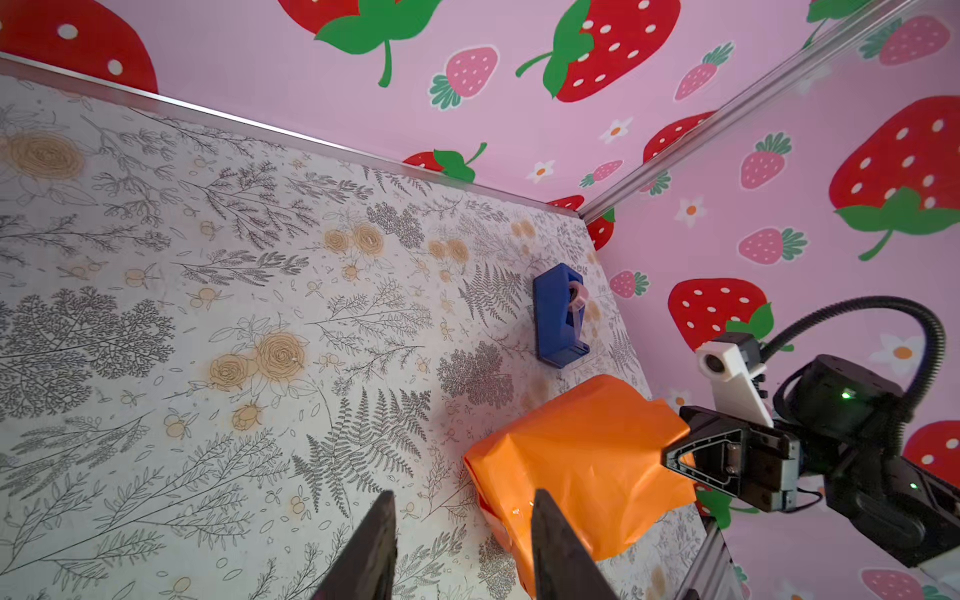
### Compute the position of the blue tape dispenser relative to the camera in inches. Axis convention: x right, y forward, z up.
(5.6, 20.9, -0.3)

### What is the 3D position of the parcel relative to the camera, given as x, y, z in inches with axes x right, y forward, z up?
(4.2, 12.2, -4.9)

